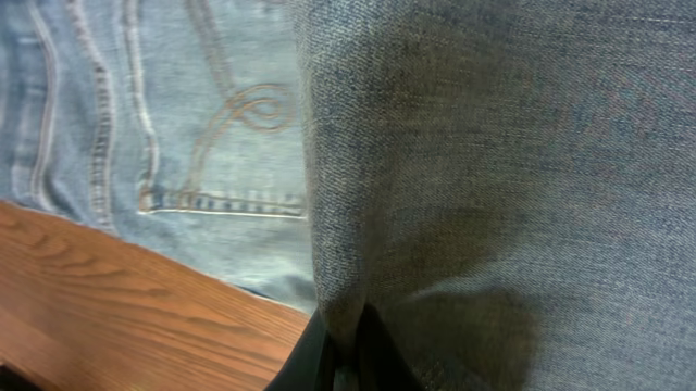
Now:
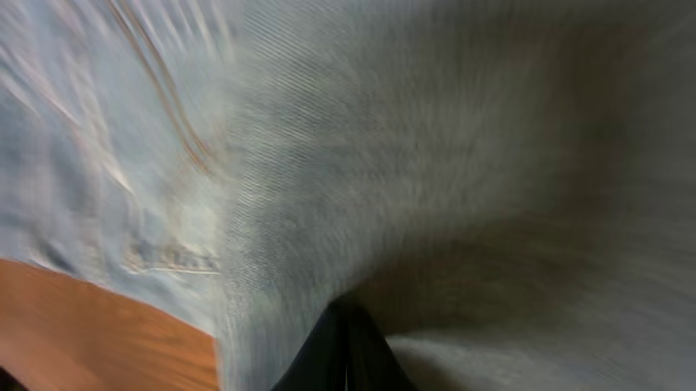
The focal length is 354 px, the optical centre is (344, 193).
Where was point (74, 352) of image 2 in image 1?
[29, 313]
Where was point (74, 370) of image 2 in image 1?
[24, 334]
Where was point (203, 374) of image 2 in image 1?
[188, 324]
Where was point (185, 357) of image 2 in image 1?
[169, 309]
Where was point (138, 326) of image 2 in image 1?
[119, 279]
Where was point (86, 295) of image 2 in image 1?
[59, 250]
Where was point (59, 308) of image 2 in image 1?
[19, 266]
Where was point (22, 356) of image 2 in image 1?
out of view
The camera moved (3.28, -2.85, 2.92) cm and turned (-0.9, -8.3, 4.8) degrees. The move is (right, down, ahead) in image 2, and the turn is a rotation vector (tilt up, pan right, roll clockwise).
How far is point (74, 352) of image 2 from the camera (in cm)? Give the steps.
In image 1: (29, 313)
Lens distortion: small
Corrected for the turn = (29, 313) rotated by (0.9, 8.3, -4.8) degrees = (121, 316)
Disparity in x = 121 - 74 = 47 px
Pixels from centre = 121 - 344 = -223 px
Depth = (focal length * move right - pixels from centre * move ahead) / disparity = (354 * 3.28 - (-223) * 2.92) / 47 = (1161.12 - (-651.16)) / 47 = 1812.28 / 47 = 38.6 cm
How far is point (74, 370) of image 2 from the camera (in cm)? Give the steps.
In image 1: (24, 334)
Lens distortion: small
Corrected for the turn = (24, 334) rotated by (0.9, 8.3, -4.8) degrees = (119, 335)
Disparity in x = 119 - 74 = 45 px
Pixels from centre = 119 - 344 = -225 px
Depth = (focal length * move right - pixels from centre * move ahead) / disparity = (354 * 3.28 - (-225) * 2.92) / 45 = (1161.12 - (-657)) / 45 = 1818.12 / 45 = 40.4 cm
